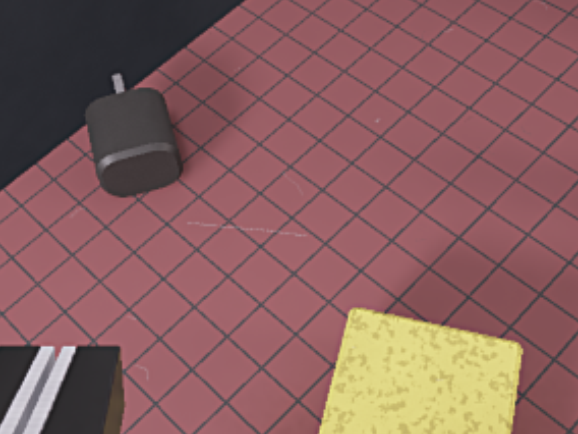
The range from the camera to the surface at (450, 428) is 0.252 metres.
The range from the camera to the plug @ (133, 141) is 0.331 metres.
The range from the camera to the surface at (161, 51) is 0.799 metres.
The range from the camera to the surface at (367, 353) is 0.268 metres.
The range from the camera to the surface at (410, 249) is 0.333 metres.
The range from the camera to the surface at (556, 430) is 0.286 metres.
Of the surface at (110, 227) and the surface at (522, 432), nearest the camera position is the surface at (522, 432).
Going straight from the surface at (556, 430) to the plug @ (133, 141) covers 0.215 metres.
